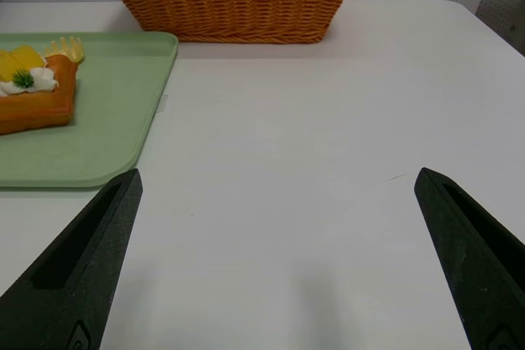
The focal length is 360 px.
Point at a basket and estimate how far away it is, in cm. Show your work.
Position in the image: (210, 17)
Endpoints: (135, 18), (332, 18)
Size in the image = 332 - 135 = 197 px
True size ≈ 22.9 cm
Distance from the camera = focal length * true size / size in the image = 360 * 22.9 / 197 = 41.8 cm
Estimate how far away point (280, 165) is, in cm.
27.5
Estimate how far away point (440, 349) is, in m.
0.175
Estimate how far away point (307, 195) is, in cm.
25.2
